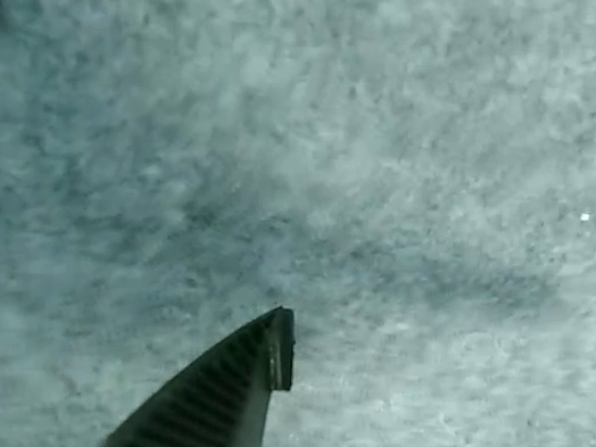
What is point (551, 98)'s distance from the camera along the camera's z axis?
11.2cm

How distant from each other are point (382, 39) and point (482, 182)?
0.129ft

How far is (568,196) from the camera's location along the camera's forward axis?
11.6 centimetres

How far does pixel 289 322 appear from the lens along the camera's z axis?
11.8cm

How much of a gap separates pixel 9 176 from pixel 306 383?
0.083 m

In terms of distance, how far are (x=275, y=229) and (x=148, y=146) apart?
1.32 inches

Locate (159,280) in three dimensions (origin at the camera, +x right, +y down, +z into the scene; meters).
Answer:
(-0.032, 0.013, 0.122)

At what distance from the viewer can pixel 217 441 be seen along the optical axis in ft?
0.283

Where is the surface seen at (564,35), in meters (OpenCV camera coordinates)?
(0.059, -0.041, 0.110)

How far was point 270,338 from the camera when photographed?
0.359ft

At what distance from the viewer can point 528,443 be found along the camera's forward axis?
126mm

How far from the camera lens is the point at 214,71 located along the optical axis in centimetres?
11.4

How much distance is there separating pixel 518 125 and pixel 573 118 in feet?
0.042

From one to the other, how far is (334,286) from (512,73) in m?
0.063

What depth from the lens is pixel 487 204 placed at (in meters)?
0.117

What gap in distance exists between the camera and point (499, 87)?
0.112 meters

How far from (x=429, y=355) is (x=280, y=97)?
0.233 ft

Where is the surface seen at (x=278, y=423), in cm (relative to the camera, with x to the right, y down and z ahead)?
(-0.5, 5.0, 12.7)
